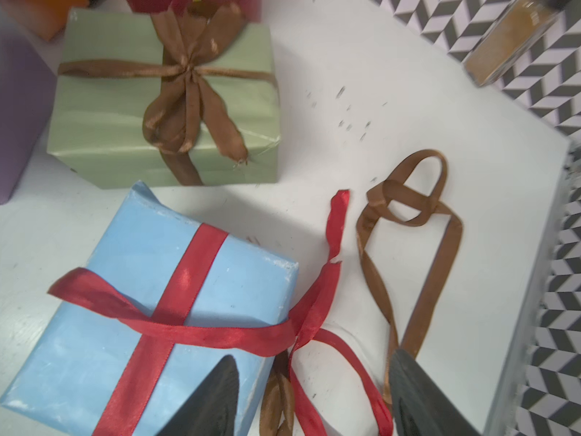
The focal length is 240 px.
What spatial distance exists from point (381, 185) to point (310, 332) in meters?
0.181

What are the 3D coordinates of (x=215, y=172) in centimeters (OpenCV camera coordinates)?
(-7.4, -4.2, 24.5)

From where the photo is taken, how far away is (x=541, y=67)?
36.2 cm

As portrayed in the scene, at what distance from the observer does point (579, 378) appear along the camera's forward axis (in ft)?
0.840

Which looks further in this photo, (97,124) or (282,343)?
(97,124)

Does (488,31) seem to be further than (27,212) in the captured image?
Yes

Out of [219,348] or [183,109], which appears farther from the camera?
[183,109]

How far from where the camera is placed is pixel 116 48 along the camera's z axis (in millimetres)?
223

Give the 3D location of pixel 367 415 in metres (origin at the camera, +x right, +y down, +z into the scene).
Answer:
(0.077, 0.184, 0.239)

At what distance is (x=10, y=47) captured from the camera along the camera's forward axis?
20.6cm

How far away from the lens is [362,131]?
1.105ft

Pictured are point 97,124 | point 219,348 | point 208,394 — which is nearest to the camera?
point 208,394

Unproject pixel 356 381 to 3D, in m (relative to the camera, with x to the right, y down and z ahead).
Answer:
(0.067, 0.156, 0.245)

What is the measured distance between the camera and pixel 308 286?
263mm

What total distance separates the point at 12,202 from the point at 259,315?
0.262 m

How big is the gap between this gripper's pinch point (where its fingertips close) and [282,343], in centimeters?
8.4

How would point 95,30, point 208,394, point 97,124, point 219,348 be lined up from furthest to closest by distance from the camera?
point 95,30, point 97,124, point 219,348, point 208,394

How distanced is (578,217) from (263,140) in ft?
1.516

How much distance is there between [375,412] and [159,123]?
0.321 metres

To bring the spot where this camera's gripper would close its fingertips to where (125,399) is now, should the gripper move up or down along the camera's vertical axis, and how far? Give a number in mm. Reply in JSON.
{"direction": "down", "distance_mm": 51}

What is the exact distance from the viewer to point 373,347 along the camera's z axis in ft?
0.845

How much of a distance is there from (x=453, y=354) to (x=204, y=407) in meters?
0.317

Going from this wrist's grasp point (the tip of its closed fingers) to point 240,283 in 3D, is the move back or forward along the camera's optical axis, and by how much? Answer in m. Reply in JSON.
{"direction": "forward", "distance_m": 0.081}

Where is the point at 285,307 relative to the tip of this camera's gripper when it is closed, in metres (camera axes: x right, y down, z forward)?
(-0.005, 0.009, 0.085)

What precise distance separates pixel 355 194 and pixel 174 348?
0.241 metres

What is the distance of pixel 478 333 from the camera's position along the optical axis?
289mm

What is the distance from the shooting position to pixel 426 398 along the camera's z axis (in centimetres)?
5.8
